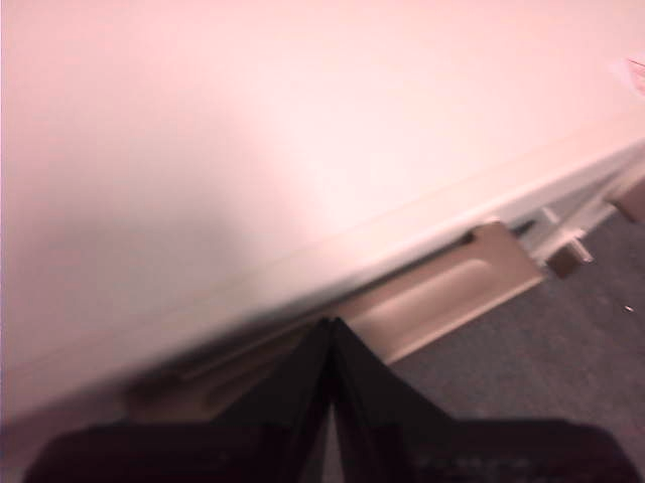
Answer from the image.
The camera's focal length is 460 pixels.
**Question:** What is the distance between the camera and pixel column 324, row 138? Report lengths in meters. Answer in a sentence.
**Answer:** In this image, the depth of pixel column 324, row 138 is roughly 0.160 m.

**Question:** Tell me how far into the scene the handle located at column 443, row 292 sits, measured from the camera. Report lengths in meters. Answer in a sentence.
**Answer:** The image puts the handle located at column 443, row 292 at a depth of 0.148 m.

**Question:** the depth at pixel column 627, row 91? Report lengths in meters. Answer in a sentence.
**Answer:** The distance from the camera to pixel column 627, row 91 is 0.183 m.

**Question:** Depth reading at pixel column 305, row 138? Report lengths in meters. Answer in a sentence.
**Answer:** Pixel column 305, row 138 appears at a camera distance of 0.159 m.

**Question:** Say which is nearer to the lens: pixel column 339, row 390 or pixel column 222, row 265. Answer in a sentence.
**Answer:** For pixel column 339, row 390 versus pixel column 222, row 265, closer to the camera is pixel column 339, row 390.

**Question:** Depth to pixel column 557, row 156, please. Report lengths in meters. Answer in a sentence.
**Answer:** From where the picture was taken, pixel column 557, row 156 is about 0.163 m away.

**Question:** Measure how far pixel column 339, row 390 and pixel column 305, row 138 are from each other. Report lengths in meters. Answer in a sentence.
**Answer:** The vector from pixel column 339, row 390 to pixel column 305, row 138 has a length of 0.089 m.

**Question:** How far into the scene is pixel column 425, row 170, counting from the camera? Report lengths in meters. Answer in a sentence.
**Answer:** The distance between the lens and pixel column 425, row 170 is 0.156 m.

